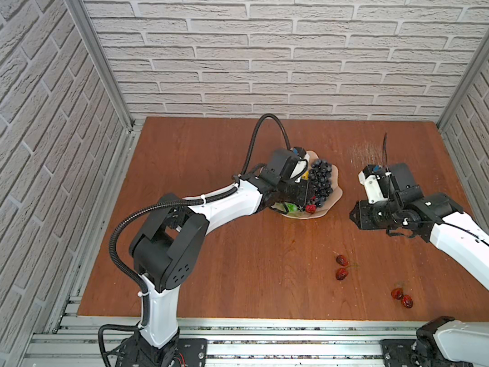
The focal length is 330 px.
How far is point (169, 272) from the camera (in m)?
0.494
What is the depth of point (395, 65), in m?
1.103
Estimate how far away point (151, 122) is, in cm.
124.9
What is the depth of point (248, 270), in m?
0.892
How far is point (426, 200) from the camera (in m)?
0.587
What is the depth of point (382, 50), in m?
1.061
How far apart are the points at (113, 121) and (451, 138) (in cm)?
125.8
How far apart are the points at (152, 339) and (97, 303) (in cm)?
30.0
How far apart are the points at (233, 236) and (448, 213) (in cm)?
58.8
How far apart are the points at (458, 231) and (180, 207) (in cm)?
45.0
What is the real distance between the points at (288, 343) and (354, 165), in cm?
59.4
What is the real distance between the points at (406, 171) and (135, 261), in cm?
51.4
